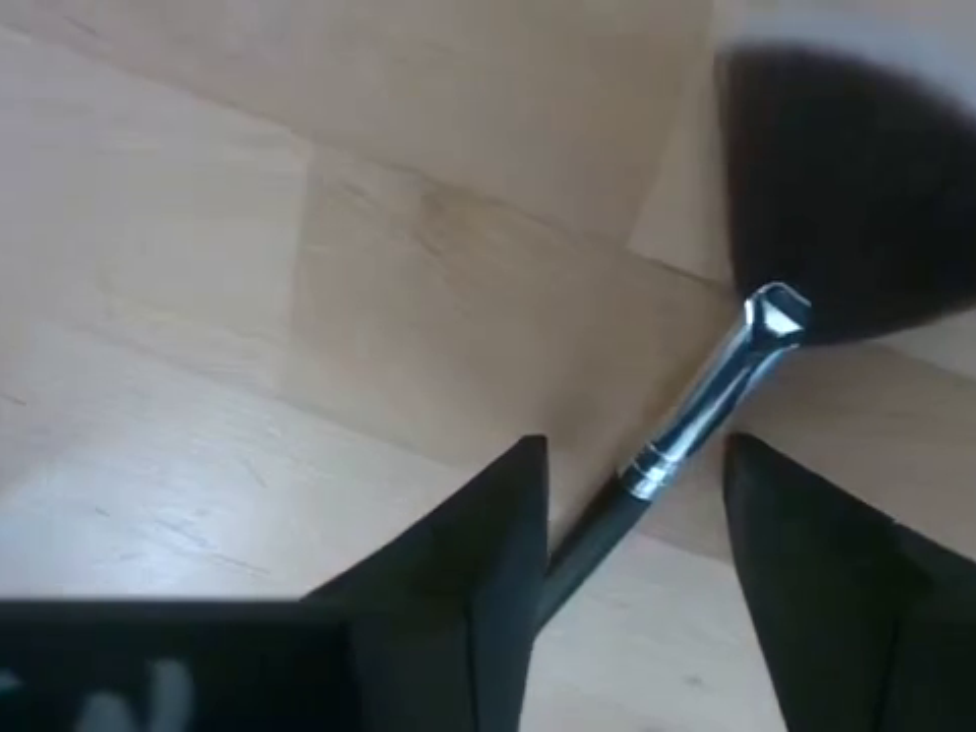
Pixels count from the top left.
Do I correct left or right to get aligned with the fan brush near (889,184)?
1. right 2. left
1
